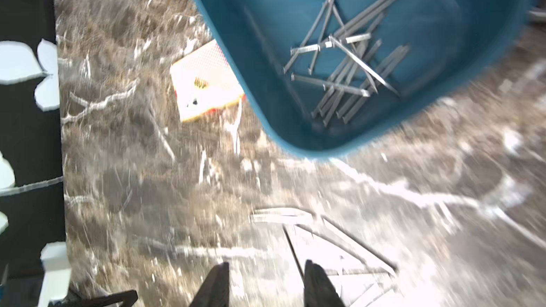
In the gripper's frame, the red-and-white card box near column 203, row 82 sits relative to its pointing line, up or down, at 1.9 centimetres up.
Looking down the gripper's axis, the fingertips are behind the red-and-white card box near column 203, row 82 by 21.1 centimetres.
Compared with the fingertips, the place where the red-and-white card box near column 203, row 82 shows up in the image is higher.
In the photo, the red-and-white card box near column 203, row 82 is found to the left of the gripper.
